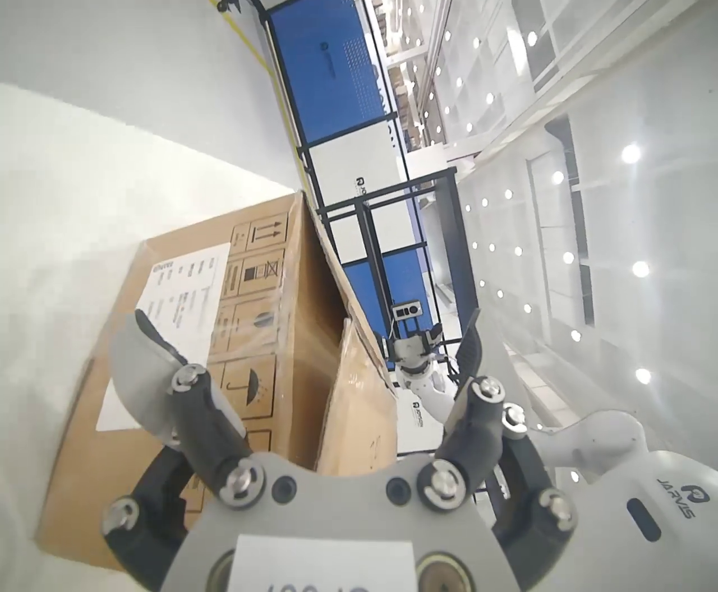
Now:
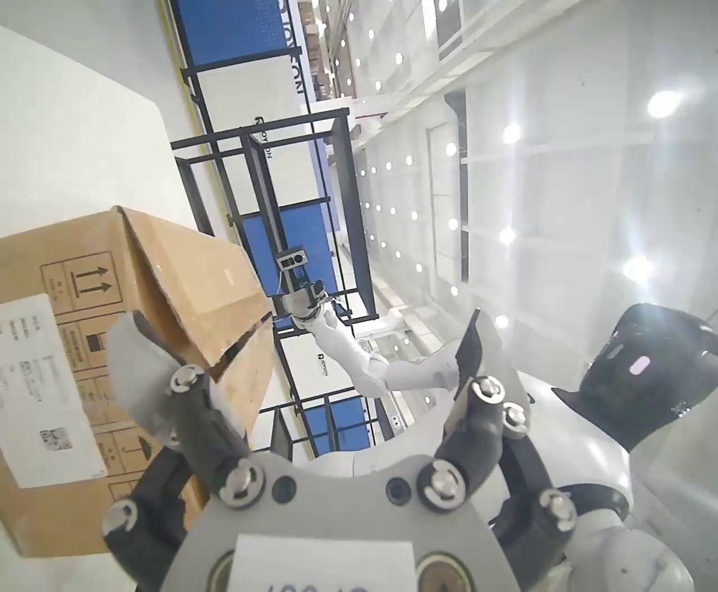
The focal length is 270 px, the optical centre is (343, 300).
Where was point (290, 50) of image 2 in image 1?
[387, 116]
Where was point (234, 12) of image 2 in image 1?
[336, 92]
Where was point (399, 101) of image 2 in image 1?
[493, 139]
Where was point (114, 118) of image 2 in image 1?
hidden
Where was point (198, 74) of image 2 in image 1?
[310, 149]
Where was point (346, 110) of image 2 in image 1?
[452, 168]
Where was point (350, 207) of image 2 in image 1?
[456, 252]
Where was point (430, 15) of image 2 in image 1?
[520, 52]
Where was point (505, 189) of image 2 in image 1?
[632, 215]
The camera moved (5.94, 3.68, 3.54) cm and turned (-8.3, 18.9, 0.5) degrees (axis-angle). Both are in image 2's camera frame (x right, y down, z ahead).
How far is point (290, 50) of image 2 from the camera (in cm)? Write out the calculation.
Match in image 1: (387, 116)
Lens distortion: too large to triangulate
Estimated depth ≈ 233.7 cm
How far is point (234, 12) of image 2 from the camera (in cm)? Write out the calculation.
Match in image 1: (336, 92)
Lens distortion: too large to triangulate
Estimated depth ≈ 216.3 cm
